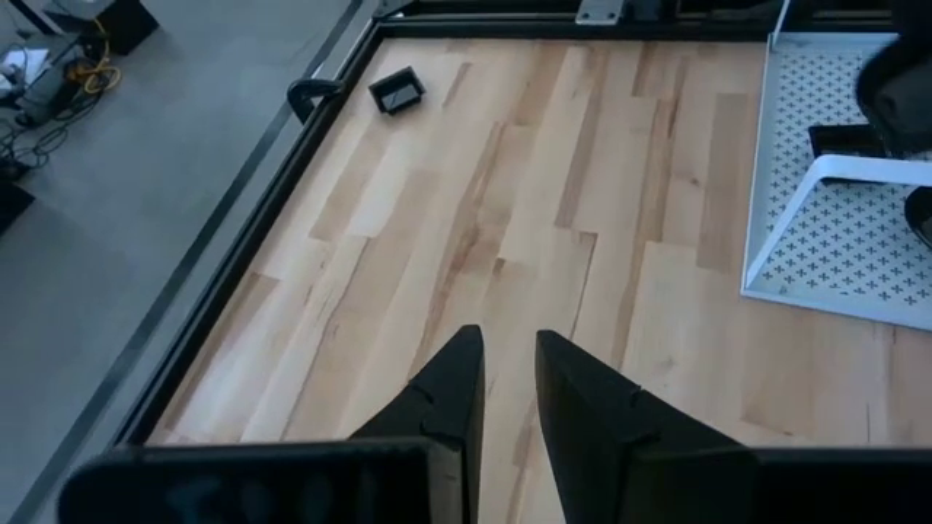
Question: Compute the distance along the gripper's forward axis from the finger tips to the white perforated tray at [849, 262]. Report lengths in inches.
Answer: Around 10.3 inches forward.

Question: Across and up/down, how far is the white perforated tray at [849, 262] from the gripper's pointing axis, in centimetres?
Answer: The gripper should go 29.8 centimetres to the right and 7.1 centimetres down.

